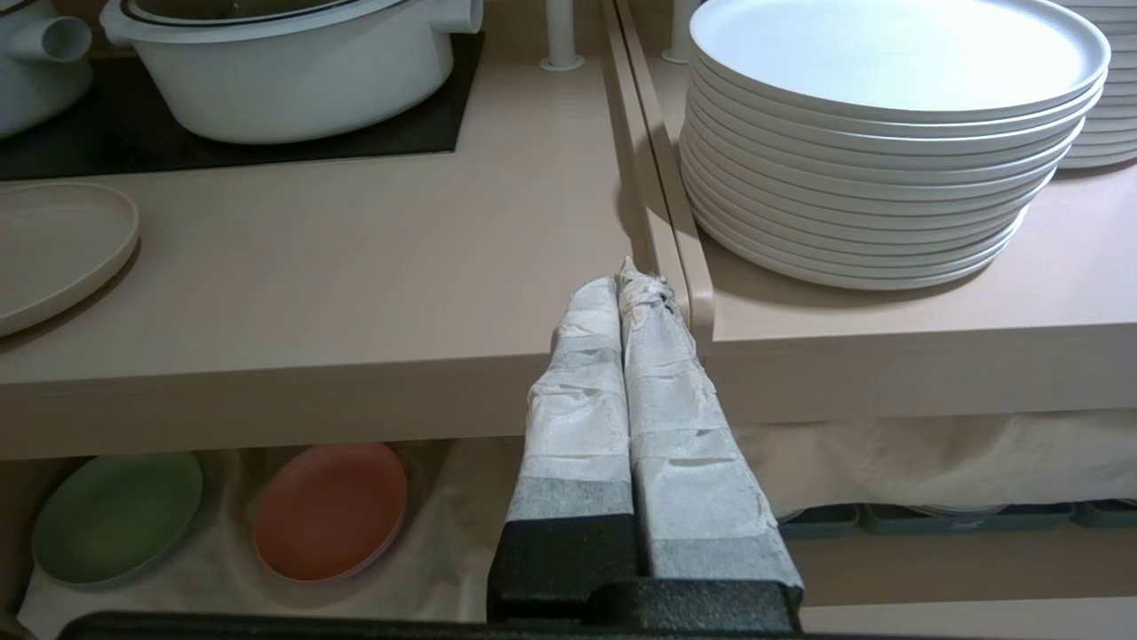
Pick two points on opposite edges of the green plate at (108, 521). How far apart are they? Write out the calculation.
Real size ≈ 19.6 cm
Opposite edges: (34, 525), (198, 517)
Size in pixels = √((198 - 34)² + (525 - 517)²) = 164 px
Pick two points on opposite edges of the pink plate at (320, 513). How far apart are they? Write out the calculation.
Real size ≈ 19.6 cm
Opposite edges: (253, 516), (407, 510)
Size in pixels = √((407 - 253)² + (516 - 510)²) = 154 px
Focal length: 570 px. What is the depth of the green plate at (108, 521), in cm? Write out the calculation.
Depth = focal length · real size / size in pixels = 570 · 19.6 / 164 = 68.1 cm
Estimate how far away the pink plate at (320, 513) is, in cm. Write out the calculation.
Depth = focal length · real size / size in pixels = 570 · 19.6 / 154 = 72.5 cm
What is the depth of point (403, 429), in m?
0.42
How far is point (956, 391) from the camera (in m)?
0.39
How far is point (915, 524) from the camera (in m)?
0.71
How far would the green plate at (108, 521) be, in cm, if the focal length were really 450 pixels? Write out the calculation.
Depth = focal length · real size / size in pixels = 450 · 19.6 / 164 = 53.8 cm
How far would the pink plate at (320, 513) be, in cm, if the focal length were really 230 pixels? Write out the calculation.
Depth = focal length · real size / size in pixels = 230 · 19.6 / 154 = 29.3 cm
